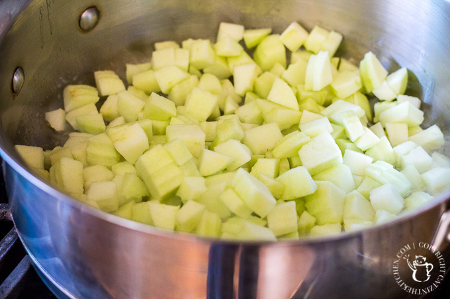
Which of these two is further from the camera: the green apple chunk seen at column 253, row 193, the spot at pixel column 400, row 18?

spot at pixel column 400, row 18

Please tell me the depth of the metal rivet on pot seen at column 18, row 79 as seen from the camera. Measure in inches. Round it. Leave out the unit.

13

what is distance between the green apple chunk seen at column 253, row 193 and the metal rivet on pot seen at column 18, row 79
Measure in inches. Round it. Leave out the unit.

6

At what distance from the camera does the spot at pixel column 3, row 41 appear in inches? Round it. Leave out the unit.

12

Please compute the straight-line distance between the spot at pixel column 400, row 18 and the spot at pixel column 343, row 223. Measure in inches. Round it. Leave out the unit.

5

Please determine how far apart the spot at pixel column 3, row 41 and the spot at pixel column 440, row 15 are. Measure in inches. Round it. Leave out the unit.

9

